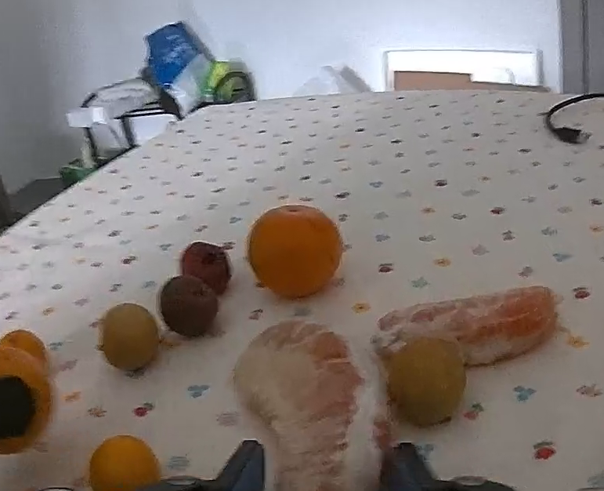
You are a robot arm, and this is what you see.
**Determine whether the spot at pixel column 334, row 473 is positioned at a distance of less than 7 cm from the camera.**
no

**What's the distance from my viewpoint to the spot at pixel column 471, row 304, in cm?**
19.8 cm

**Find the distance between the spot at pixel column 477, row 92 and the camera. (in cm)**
48.8 cm

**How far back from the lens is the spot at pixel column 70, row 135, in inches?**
94.4 in

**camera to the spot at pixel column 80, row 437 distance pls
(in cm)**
20.2 cm

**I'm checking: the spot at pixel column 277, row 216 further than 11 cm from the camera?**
yes

